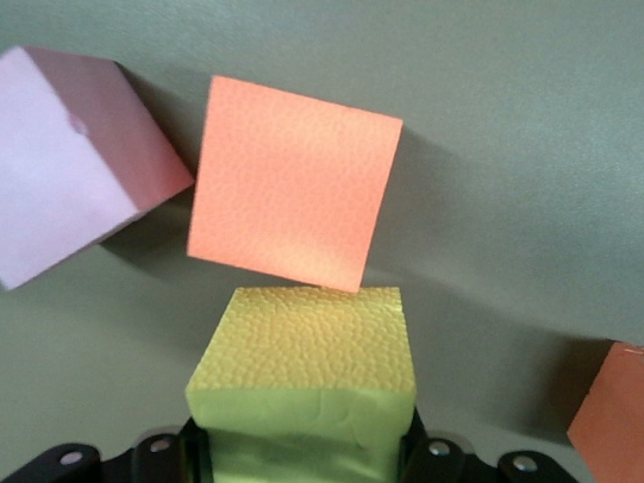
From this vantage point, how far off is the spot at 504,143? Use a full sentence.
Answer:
The spot at 504,143 sits 198 mm from the camera.
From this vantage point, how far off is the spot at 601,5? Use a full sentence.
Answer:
The spot at 601,5 sits 180 mm from the camera.
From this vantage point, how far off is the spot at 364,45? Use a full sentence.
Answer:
The spot at 364,45 sits 192 mm from the camera.
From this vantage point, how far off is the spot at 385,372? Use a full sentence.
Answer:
The spot at 385,372 sits 122 mm from the camera.
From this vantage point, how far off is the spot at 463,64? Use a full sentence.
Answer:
The spot at 463,64 sits 191 mm from the camera.
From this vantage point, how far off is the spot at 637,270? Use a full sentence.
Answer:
The spot at 637,270 sits 210 mm from the camera.
